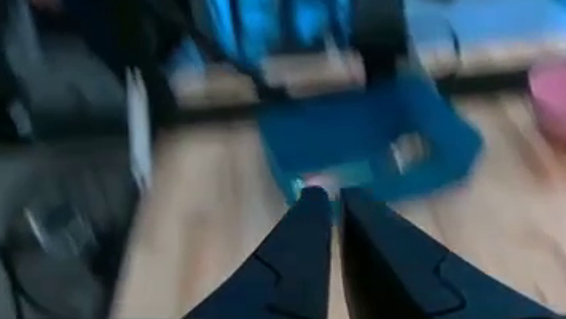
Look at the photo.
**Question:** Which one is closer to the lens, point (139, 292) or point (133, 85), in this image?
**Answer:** point (139, 292)

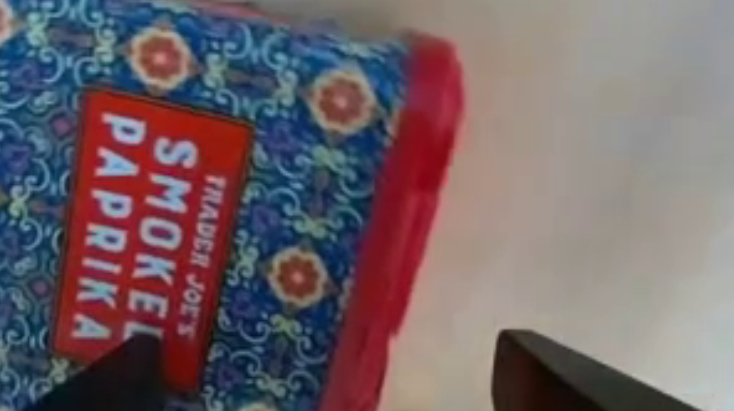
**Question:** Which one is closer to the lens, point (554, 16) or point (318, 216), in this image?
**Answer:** point (318, 216)

